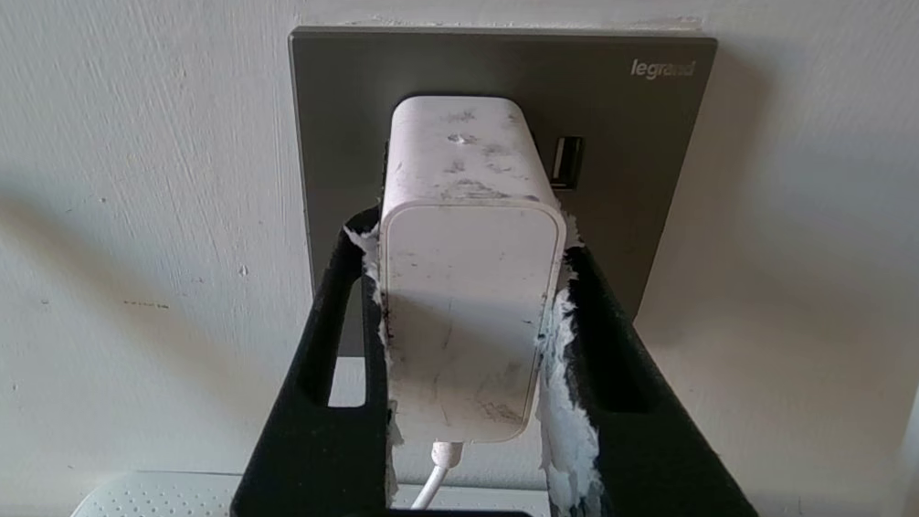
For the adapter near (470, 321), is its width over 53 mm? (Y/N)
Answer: N
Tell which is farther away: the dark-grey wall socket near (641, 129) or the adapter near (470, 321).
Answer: dark-grey wall socket
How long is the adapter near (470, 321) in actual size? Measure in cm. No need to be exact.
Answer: 7
